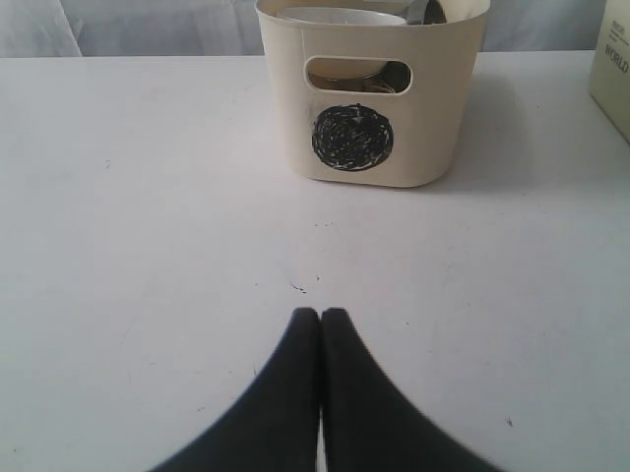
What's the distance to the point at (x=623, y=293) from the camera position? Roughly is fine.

13 inches.

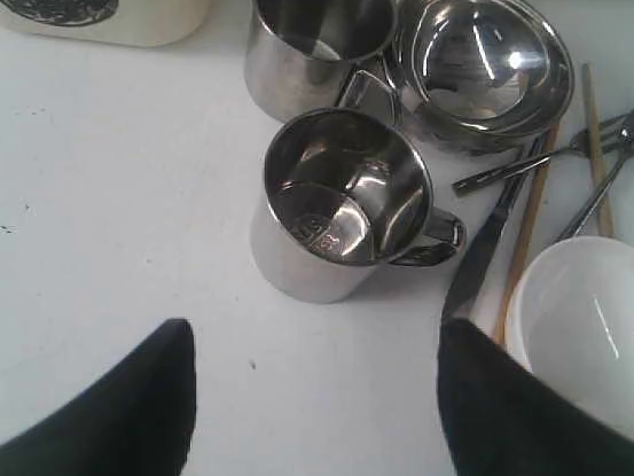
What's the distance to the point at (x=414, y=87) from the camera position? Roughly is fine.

13 inches.

